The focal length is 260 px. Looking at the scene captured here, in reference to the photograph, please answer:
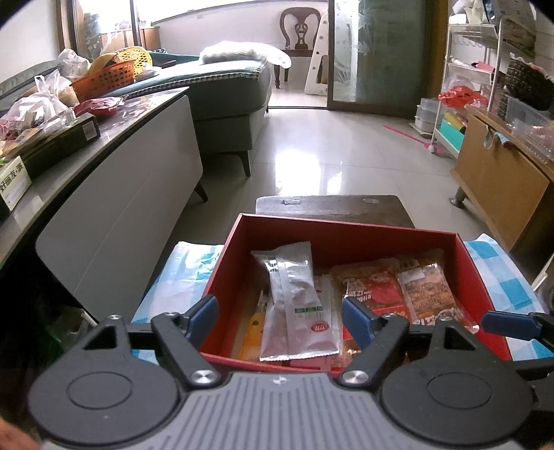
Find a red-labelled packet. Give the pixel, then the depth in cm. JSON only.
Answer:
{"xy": [377, 294], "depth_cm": 25.5}

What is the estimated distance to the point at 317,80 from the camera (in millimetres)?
1836

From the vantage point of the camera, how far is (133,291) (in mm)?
433

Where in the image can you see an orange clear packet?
(429,290)

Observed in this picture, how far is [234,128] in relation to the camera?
2.604 feet

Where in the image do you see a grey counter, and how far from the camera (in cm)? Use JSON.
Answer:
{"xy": [114, 193], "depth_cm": 37.1}

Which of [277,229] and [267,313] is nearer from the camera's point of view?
[267,313]

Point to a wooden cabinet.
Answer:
(499, 180)

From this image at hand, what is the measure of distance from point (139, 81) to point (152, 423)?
1191mm

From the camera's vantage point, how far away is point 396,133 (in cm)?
131.6

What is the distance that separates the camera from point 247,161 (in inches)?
36.16

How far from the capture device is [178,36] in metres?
2.100

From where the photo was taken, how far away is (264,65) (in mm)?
855

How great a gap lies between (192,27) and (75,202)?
302.8 centimetres

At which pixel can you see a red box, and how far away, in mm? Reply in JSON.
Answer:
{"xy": [346, 227], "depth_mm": 288}

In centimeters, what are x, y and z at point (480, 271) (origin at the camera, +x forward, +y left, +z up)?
(30.3, -31.0, -4.8)

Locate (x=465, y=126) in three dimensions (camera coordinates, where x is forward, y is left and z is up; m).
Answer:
(0.820, -0.819, 0.497)

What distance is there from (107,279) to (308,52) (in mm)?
2562

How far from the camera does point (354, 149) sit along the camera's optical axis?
1.140 m

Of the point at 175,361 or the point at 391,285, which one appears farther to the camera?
the point at 391,285

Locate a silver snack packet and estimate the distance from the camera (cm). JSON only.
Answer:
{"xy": [294, 301], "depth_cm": 24.4}

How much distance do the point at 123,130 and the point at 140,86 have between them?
0.526 metres

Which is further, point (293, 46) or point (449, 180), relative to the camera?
point (293, 46)
